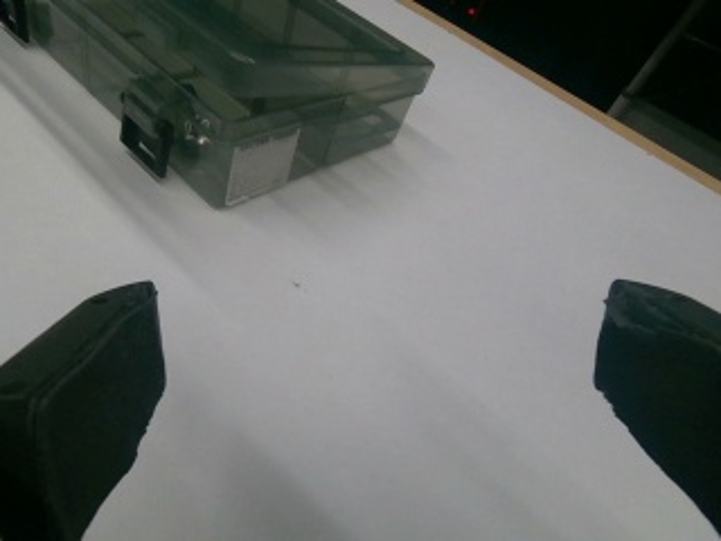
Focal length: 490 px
10 centimetres: is point [107, 474] farther than that from the camera? Reply YES or NO.
NO
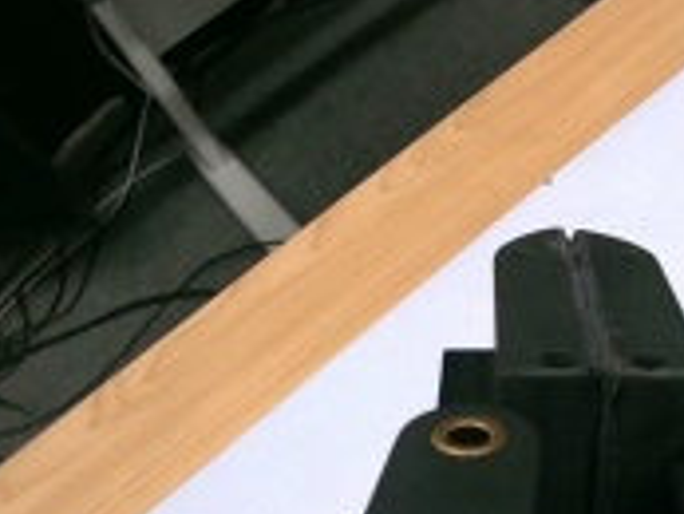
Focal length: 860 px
80 centimetres: is point [104, 401] farther than that from the camera? Reply YES or NO.
NO
